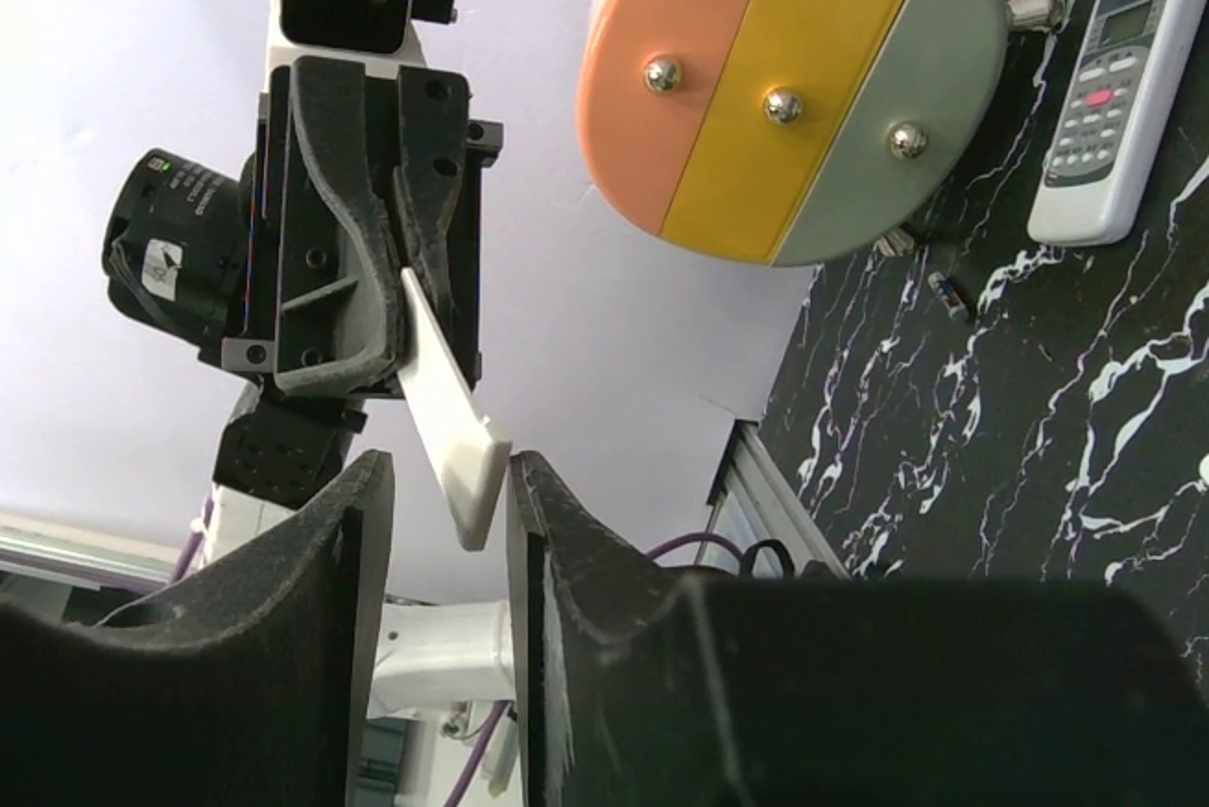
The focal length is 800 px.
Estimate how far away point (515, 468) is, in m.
0.13
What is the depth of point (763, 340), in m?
0.75
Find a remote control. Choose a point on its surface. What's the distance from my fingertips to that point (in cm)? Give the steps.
Where the fingertips would meet: pixel (444, 467), depth ≈ 14.9 cm
Remote control: pixel (1150, 2), depth ≈ 36.2 cm
Ahead = object depth - fingertip depth = 36.2 - 14.9 = 21.3 cm
Right of the fingertips ≈ 31.2 cm
Down from the fingertips ≈ -18.7 cm
Total distance = √(ahead² + right² + down²) = √(21.3² + 31.2² + (-18.7)²) = 42.2 cm
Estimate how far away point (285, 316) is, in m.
0.23
